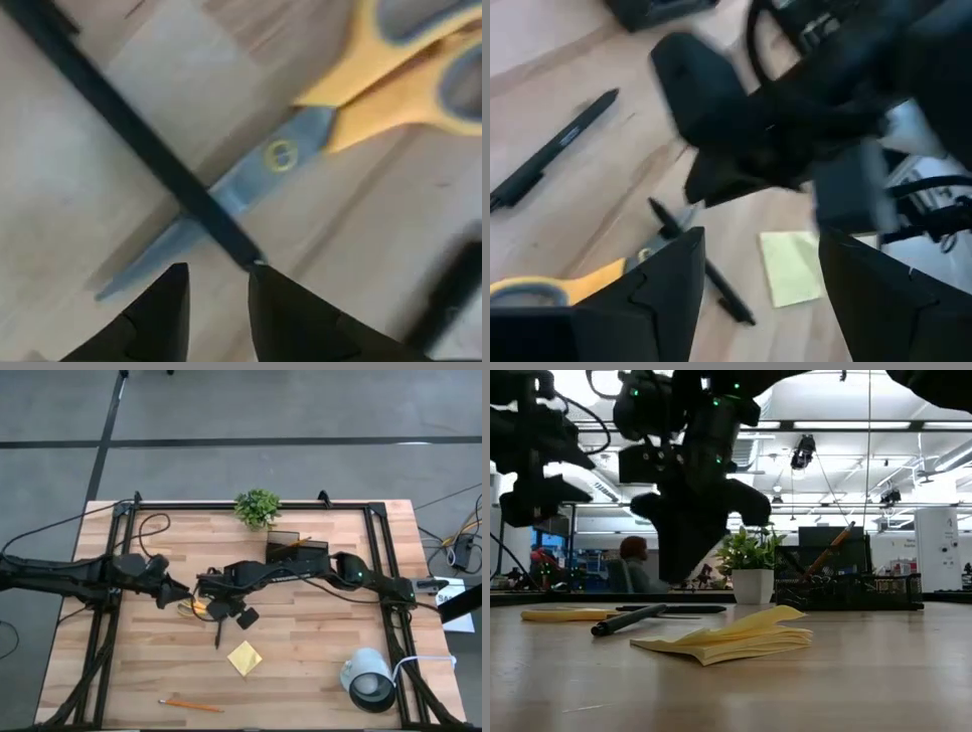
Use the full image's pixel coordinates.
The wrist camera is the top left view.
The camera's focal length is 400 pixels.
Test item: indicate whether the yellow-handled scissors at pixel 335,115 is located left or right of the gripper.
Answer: right
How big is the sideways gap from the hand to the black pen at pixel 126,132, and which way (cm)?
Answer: 3.0 centimetres left
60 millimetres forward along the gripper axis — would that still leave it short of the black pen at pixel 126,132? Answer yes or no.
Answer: no
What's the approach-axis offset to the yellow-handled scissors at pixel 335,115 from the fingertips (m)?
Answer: 0.048 metres
